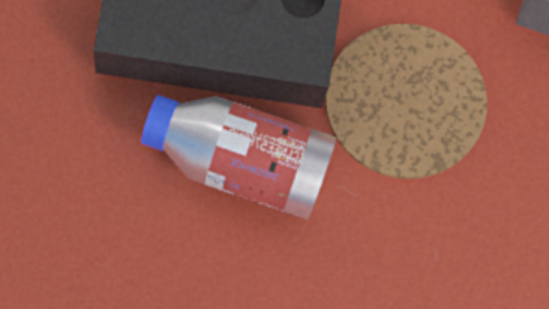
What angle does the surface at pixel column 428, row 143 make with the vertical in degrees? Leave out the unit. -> 90
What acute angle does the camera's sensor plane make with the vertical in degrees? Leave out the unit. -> 73
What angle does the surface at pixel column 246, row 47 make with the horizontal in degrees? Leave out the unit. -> 0
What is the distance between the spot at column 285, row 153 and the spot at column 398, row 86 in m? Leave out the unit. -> 0.10
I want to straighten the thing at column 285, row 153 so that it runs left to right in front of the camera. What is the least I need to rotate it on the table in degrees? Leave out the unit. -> 19
